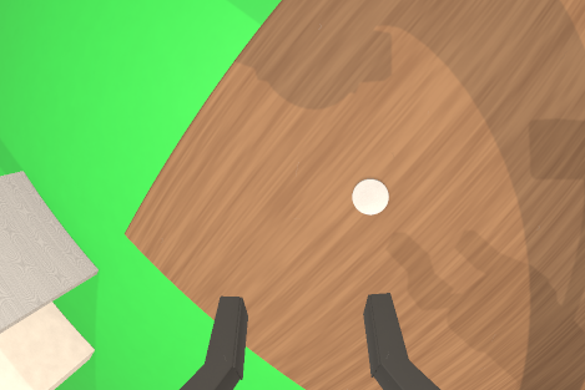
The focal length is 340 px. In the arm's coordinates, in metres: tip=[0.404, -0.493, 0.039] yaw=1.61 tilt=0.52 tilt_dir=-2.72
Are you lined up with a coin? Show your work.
Coin: pixel (371, 196)
Where the gripper would land: (339, 214)
Offset right in the image ≈ 0.023 m
Offset up in the image ≈ 0.014 m
Image right, in the arm's axes = (cos(yaw), sin(yaw)) = (cos(1.61), sin(1.61)) = (-0.039, 0.999)
Image up, in the arm's axes = (-sin(yaw), cos(yaw)) = (-0.999, -0.039)
Move = offset right * image right + offset up * image up = 0.023 * (-0.039, 0.999) + 0.014 * (-0.999, -0.039) = (-0.015, 0.022) m
Target = tip + move = (0.404, -0.493) + (-0.015, 0.022) = (0.389, -0.471) m
Length of the move = sqrt((-0.015)^2 + 0.022^2) = 0.027 m
Lined up (within 0.02 m)? 0.027 >= 0.02, so no
